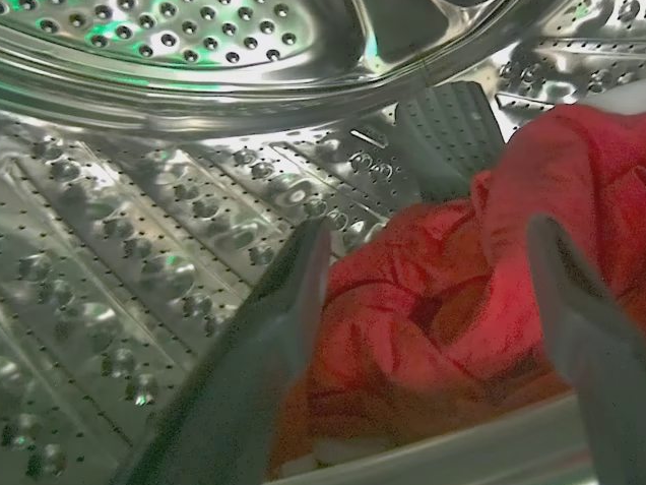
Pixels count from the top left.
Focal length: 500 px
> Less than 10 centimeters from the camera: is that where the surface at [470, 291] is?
no
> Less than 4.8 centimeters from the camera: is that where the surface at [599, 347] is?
no
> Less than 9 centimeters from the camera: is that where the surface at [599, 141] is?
no
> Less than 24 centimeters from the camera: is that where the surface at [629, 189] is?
yes
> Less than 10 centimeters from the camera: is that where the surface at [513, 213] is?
no
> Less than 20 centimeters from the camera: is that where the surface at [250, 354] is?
yes
